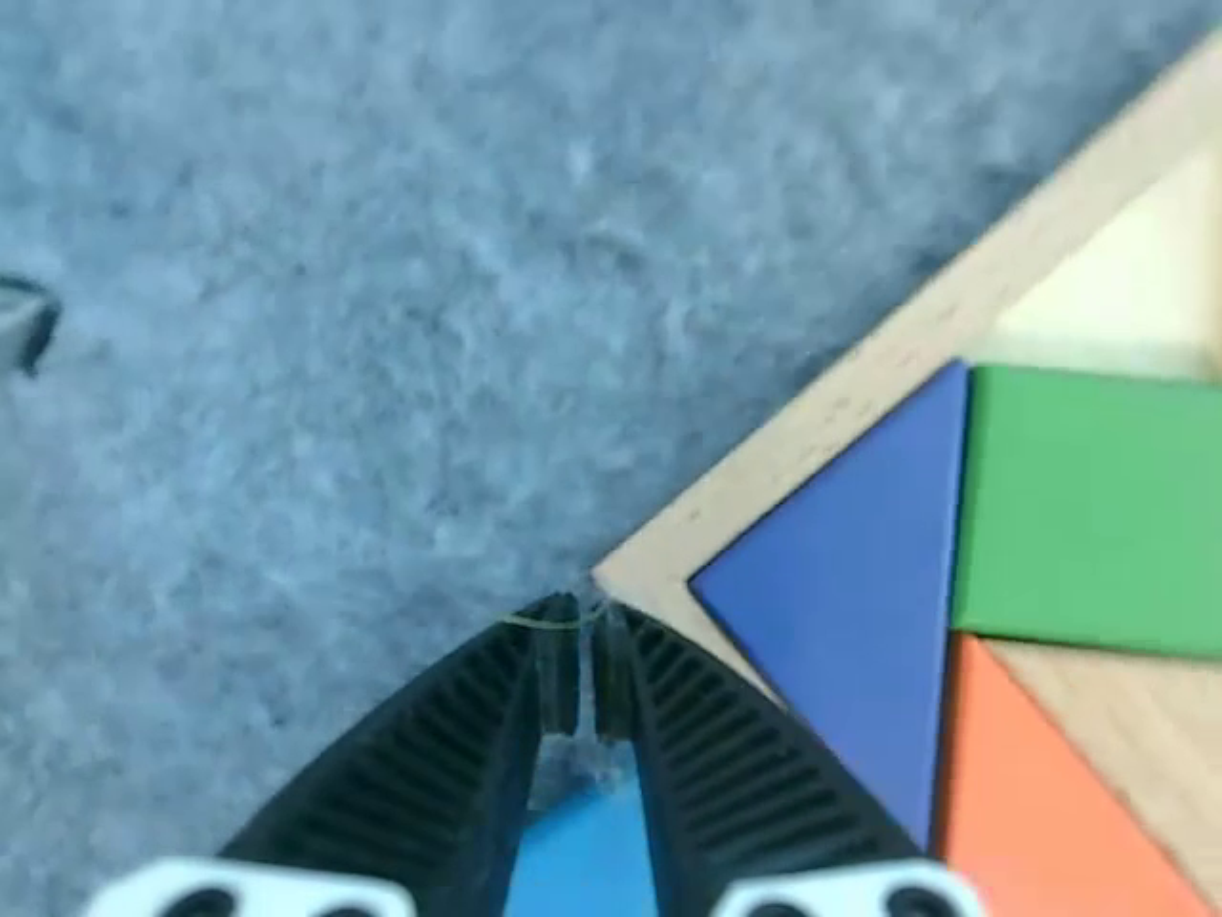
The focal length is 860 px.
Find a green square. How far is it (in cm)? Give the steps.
Location: (1089, 505)
Opposite edges: (1084, 645), (1109, 377)
Span in pixels = √((1109 - 1084)² + (645 - 377)²) = 269 px
True span ≈ 3.5 cm
Distance = focal length · true span / span in pixels = 860 · 3.5 / 269 = 11.2 cm
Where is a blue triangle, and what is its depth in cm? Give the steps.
Location: (850, 575)
Opposite edges: (691, 583), (948, 605)
Span in pixels = √((948 - 691)² + (605 - 583)²) = 258 px
True span ≈ 3.4 cm
Distance = focal length · true span / span in pixels = 860 · 3.4 / 258 = 11.3 cm
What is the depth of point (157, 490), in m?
0.126
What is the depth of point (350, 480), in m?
0.125
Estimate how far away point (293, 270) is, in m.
0.124
